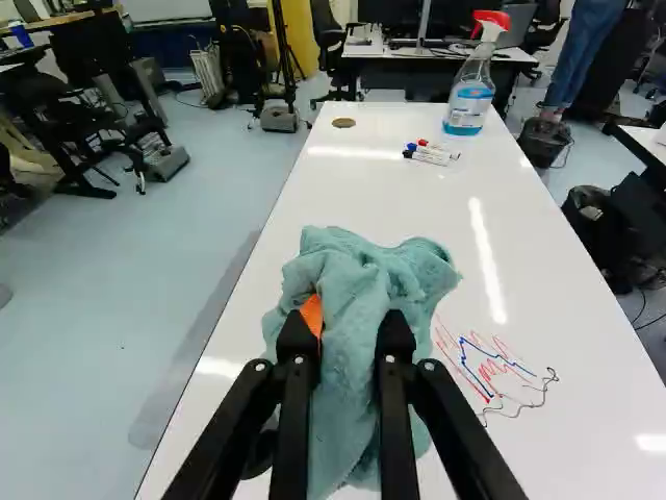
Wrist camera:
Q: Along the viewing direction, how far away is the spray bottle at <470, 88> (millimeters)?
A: 646 millimeters.
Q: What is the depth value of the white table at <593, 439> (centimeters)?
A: 26.6 centimeters.
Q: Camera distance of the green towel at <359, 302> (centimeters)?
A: 15.8 centimeters.
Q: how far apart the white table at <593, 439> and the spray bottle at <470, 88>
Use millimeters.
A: 756 millimeters.
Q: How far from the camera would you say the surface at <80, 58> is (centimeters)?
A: 171.4 centimeters.
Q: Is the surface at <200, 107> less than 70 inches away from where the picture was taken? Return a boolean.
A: False
